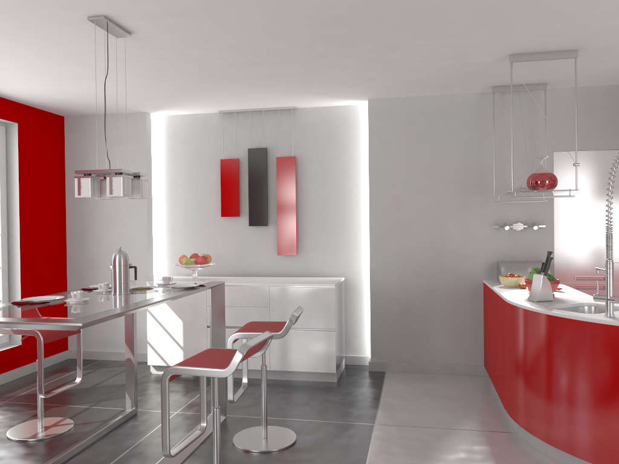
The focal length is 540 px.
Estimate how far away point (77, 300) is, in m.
2.895
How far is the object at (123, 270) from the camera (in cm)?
323.9
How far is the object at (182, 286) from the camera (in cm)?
351.6
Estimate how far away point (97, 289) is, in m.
3.418
